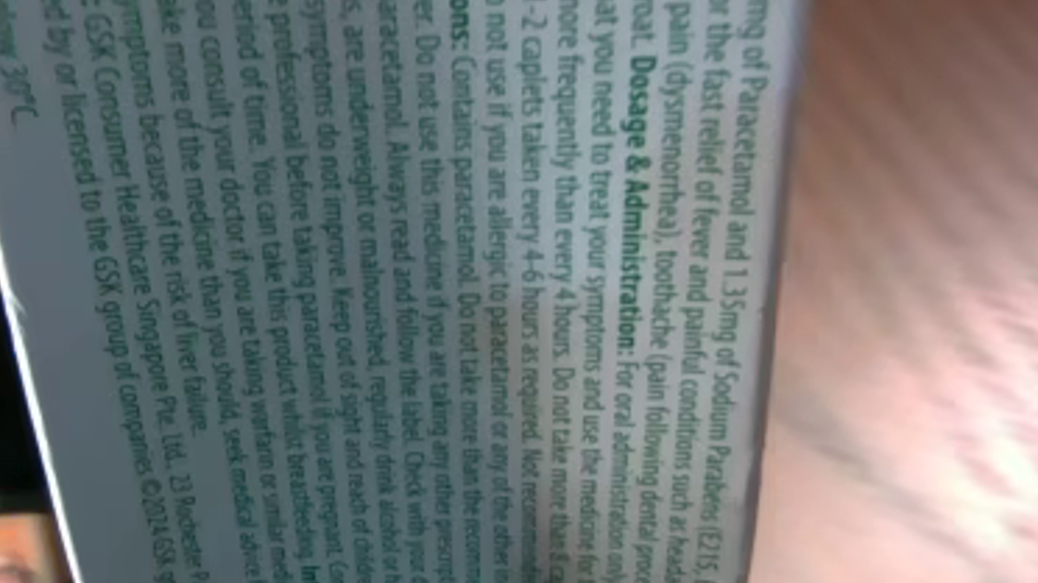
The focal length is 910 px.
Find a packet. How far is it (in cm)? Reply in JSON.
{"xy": [378, 138], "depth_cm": 6.3}
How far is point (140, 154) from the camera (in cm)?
6.2
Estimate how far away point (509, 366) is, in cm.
6.8
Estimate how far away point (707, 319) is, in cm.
6.7
